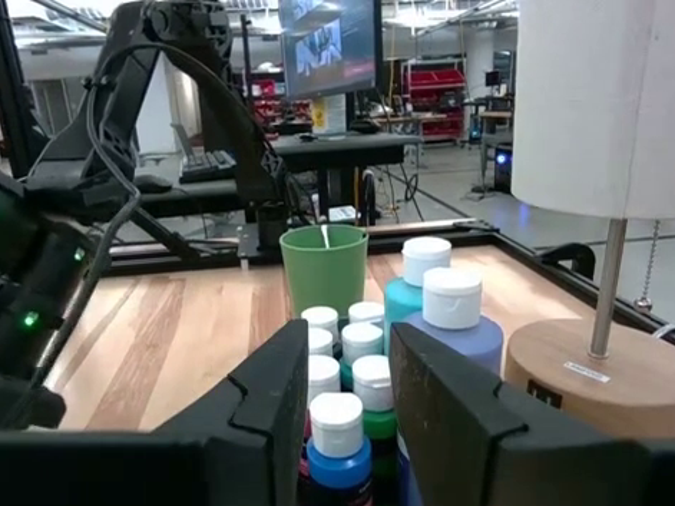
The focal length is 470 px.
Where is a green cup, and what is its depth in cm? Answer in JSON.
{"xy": [324, 271], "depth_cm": 42.7}
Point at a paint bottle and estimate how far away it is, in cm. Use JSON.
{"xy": [371, 366], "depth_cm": 26.4}
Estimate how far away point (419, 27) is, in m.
4.904
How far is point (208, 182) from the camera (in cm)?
114.3
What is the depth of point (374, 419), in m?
0.260
